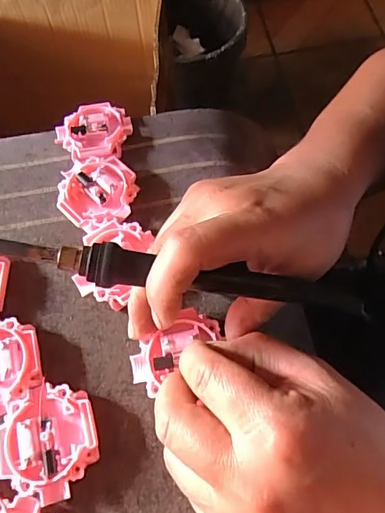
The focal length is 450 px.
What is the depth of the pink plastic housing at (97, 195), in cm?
30.6
